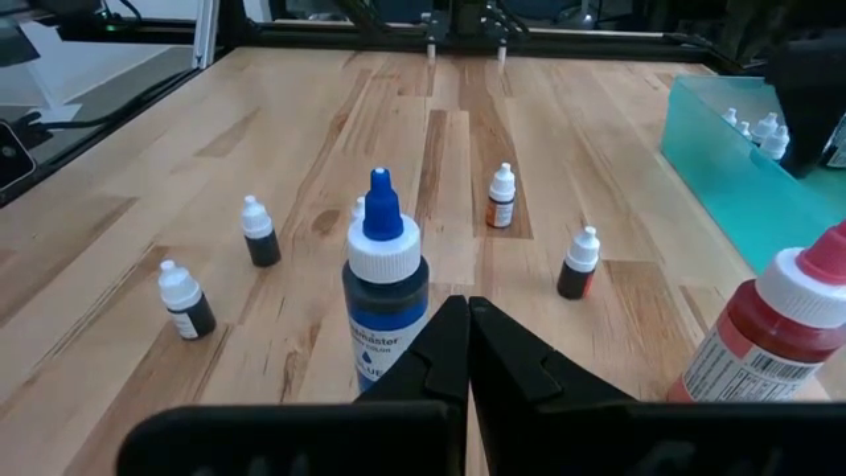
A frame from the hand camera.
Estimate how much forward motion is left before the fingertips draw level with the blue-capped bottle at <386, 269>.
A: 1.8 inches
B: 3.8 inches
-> A
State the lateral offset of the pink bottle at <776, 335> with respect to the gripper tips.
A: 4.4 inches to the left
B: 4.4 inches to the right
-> B
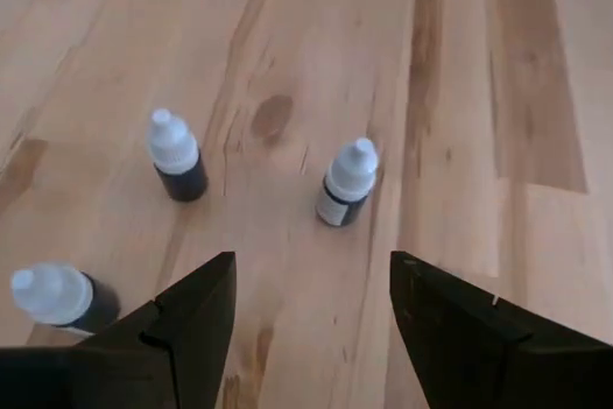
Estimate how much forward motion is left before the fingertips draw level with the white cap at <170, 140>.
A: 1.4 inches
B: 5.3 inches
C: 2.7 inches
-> A
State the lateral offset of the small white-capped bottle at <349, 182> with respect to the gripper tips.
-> 0.5 inches to the right
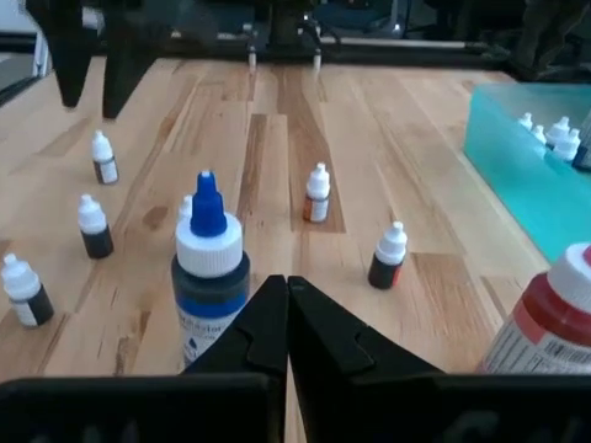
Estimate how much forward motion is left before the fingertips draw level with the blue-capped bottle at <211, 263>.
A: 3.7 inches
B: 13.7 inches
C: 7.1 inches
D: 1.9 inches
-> D
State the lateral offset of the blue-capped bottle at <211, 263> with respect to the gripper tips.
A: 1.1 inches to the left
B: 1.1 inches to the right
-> A
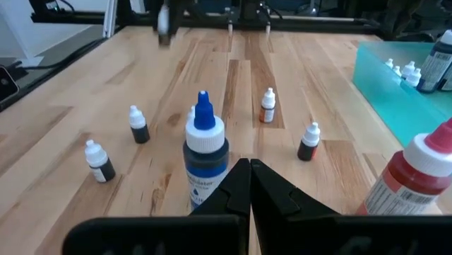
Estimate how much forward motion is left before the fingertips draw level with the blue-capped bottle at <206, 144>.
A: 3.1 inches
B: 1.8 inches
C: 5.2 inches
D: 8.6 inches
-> B
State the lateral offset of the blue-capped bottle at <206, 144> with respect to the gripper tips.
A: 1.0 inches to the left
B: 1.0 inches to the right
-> A
